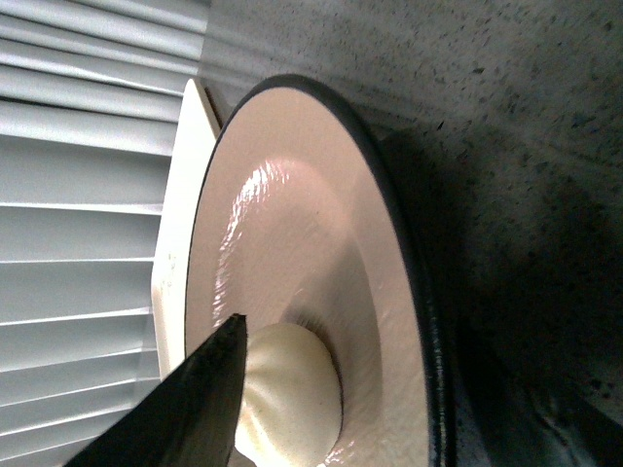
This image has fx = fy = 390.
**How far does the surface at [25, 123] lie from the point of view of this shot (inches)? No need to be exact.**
Somewhere near 18 inches.

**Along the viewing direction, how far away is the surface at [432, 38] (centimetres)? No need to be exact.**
I'd estimate 14 centimetres.

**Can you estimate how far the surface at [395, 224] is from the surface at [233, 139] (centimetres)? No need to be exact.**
Around 13 centimetres, point to point.

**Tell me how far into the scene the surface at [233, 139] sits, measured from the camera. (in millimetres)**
Around 195 millimetres.

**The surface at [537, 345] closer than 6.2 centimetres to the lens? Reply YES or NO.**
NO

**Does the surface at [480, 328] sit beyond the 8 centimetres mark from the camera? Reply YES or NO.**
YES

